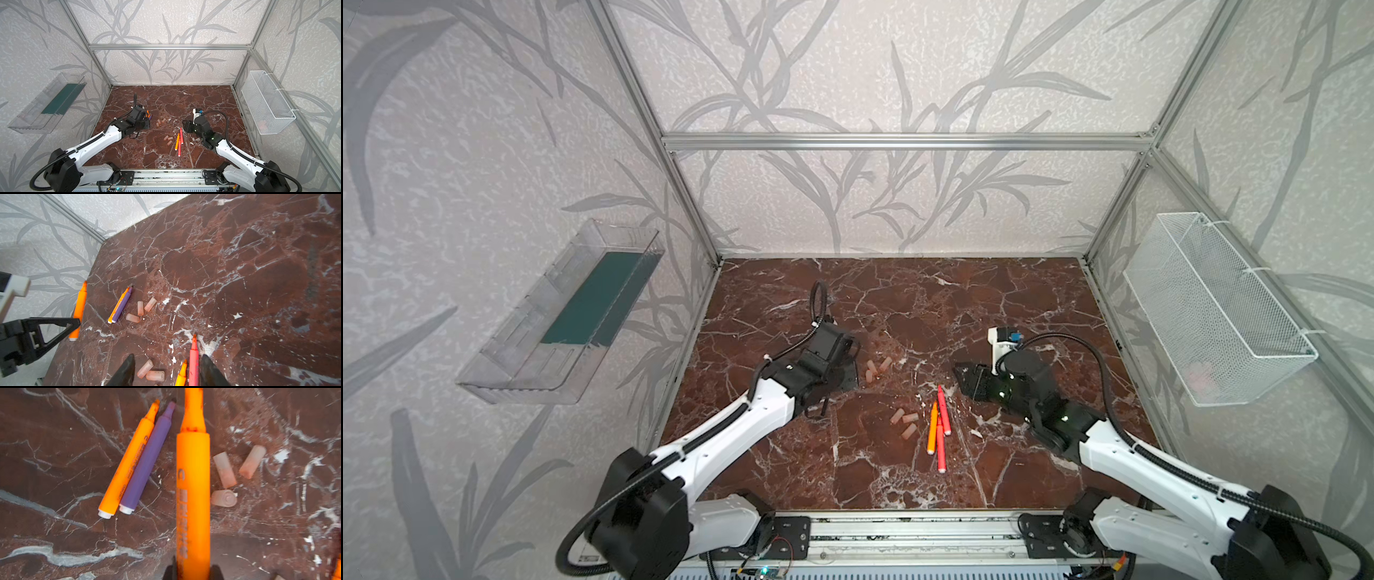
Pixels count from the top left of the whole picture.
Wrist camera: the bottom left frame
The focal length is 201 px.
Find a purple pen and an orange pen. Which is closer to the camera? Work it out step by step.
Purple pen: pixel (148, 458), depth ≈ 20.3 cm
Orange pen: pixel (193, 502), depth ≈ 8.5 cm
Compare the depths: 8.5 < 20.3
Answer: orange pen
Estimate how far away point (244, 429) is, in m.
0.245
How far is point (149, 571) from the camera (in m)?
0.200
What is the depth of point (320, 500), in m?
0.255
